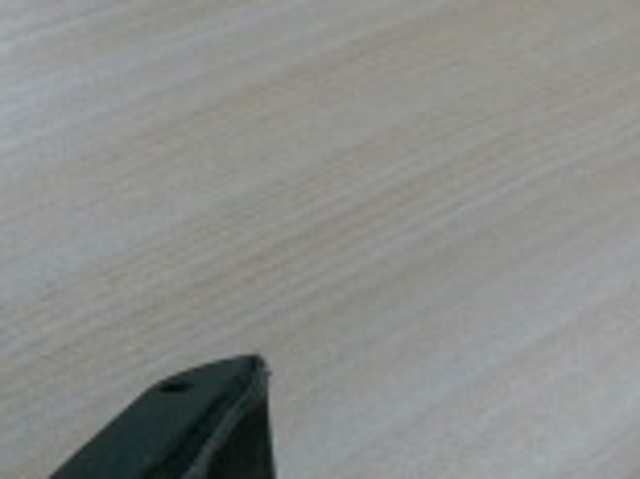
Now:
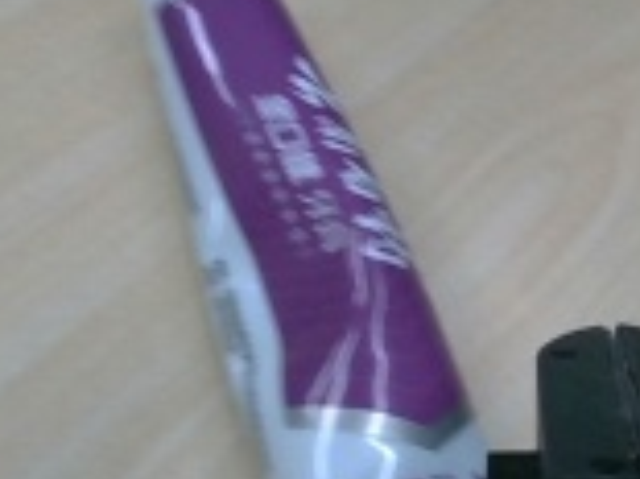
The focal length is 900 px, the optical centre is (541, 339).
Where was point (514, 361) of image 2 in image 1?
out of view
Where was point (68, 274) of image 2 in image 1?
out of view
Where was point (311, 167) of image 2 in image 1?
out of view
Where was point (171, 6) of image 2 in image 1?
out of view
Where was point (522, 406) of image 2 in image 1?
out of view
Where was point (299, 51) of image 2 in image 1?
out of view
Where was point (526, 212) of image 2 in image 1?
out of view
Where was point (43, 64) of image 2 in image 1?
out of view
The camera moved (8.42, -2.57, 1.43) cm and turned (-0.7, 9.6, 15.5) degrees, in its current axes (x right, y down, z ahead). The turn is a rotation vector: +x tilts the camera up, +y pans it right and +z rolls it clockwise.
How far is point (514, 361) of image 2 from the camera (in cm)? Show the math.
In image 1: out of view, so can't triangulate
Estimated depth ≈ 17.4 cm
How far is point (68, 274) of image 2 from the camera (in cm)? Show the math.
In image 1: out of view, so can't triangulate
Estimated depth ≈ 17.0 cm
